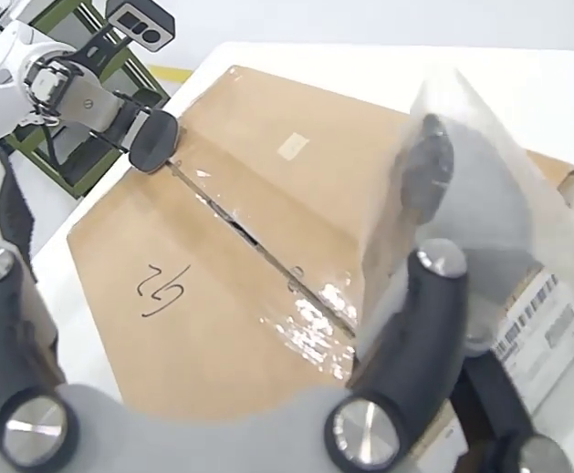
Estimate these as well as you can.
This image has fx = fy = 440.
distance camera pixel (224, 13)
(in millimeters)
2546
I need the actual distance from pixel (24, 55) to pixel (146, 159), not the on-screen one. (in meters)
0.183
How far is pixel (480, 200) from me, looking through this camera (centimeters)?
8.3
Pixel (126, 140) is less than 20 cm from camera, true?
no
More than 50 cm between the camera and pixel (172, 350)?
no
